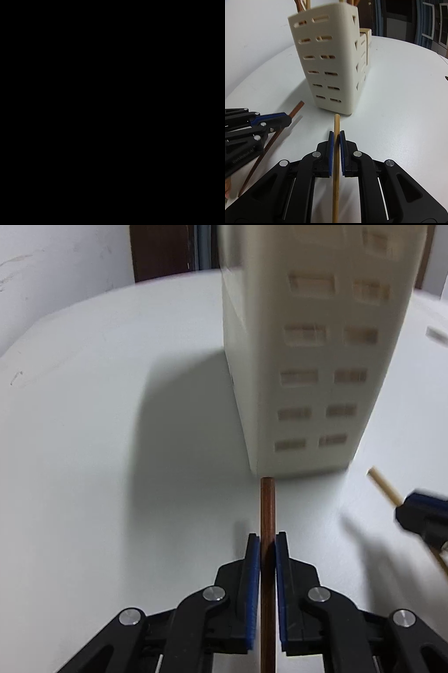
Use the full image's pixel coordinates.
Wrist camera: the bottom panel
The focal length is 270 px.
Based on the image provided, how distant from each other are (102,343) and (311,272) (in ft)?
1.276

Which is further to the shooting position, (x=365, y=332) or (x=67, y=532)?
(x=67, y=532)

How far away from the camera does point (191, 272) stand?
1.880 metres

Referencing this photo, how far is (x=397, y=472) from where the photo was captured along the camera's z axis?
18.1 centimetres

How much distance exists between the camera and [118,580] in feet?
0.483

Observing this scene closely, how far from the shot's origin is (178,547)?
0.525 ft

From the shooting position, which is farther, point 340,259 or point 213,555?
point 213,555

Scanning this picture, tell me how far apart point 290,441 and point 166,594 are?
11.6cm

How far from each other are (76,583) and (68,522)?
0.158ft

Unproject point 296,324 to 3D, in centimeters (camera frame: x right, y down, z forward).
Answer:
(2.7, -5.1, 9.8)

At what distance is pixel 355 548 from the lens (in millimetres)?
146

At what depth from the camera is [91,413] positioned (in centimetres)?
25.9

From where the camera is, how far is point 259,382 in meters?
0.123

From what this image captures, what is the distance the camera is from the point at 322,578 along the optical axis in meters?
0.135

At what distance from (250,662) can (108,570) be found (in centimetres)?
10.4

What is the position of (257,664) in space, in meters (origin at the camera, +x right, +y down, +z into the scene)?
(0.012, 0.110, 0.106)

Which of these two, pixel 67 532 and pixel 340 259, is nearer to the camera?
pixel 340 259
